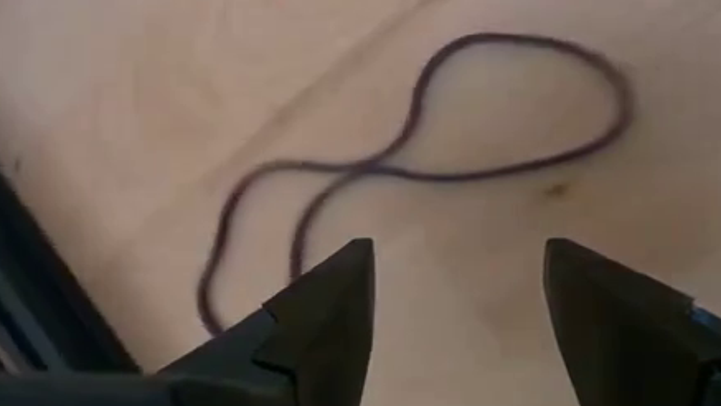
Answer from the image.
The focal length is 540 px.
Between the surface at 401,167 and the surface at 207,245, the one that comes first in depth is the surface at 401,167.
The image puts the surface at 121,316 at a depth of 19.0 cm.
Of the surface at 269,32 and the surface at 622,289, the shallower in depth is the surface at 622,289.
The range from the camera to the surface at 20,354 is 18.7 cm.
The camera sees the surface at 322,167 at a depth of 15.2 cm.
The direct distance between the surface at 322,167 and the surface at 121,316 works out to 9.3 cm.
